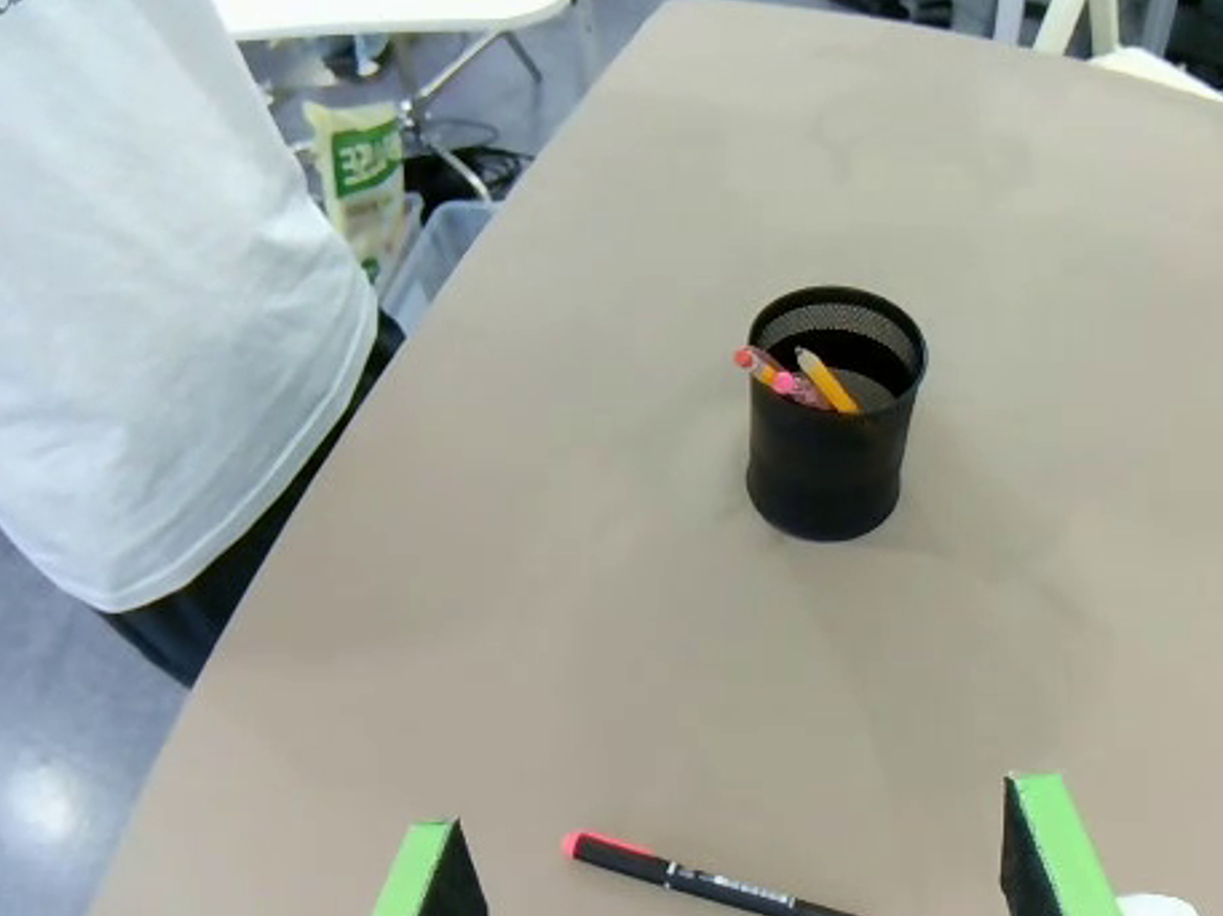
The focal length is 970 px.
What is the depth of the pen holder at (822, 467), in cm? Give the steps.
Actual span ≈ 12.6 cm
Opposite edges: (833, 540), (838, 288)
Span in the image = √((838 − 833)² + (540 − 288)²) = 252 px
Distance from the camera = focal length × actual span ÷ span in the image = 970 × 12.6 ÷ 252 = 48.5 cm
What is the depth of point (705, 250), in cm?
62.2
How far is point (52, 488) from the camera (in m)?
0.534
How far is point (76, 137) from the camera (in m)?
0.418
